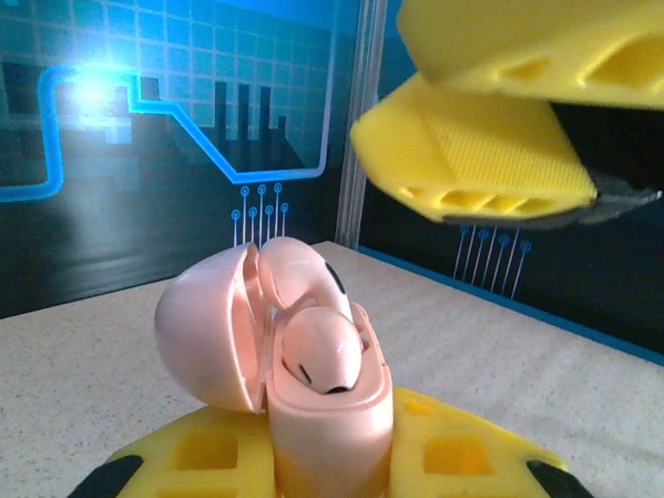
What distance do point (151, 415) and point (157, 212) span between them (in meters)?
0.330

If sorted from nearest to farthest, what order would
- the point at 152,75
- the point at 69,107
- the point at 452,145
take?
1. the point at 452,145
2. the point at 69,107
3. the point at 152,75

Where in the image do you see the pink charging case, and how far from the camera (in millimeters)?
(327, 432), 60 millimeters

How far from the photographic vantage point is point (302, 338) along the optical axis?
0.069m

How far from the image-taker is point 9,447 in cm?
33.6

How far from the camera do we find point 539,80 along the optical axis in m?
0.061

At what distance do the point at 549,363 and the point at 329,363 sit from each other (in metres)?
0.561

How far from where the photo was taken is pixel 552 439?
1.334 ft

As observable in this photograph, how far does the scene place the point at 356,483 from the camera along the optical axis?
6.3 centimetres

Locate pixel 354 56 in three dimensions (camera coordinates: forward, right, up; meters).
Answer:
(0.837, 0.043, 0.374)

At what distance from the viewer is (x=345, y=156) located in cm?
89.2

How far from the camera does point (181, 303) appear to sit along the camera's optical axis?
6.5 centimetres

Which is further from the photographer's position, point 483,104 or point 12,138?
point 12,138

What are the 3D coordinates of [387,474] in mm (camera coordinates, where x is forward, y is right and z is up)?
(66, 9, -35)

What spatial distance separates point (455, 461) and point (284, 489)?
1.07 inches

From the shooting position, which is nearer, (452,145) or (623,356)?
(452,145)

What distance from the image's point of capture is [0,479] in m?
0.309

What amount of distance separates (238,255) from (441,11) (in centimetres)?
5.1
